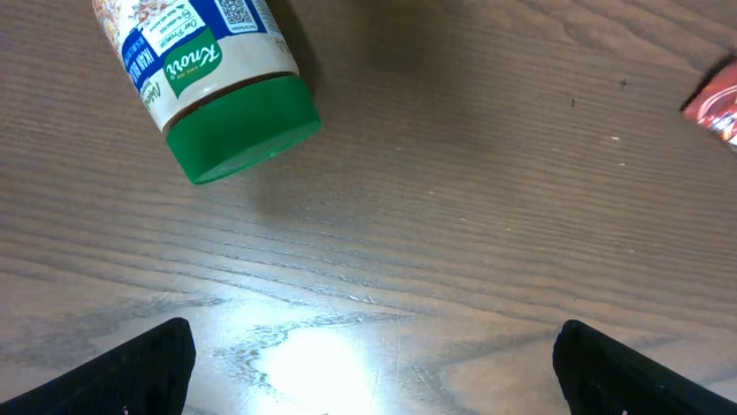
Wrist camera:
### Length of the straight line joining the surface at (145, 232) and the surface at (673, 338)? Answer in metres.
0.35 metres or so.

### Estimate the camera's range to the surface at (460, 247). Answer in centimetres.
Its depth is about 23 centimetres.

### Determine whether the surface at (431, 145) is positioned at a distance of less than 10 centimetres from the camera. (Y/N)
N

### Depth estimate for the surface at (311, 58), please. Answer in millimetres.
It's roughly 209 millimetres from the lens.

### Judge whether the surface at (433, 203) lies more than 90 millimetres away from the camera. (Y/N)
Y

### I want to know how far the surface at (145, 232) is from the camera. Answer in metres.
Looks like 0.20 metres.

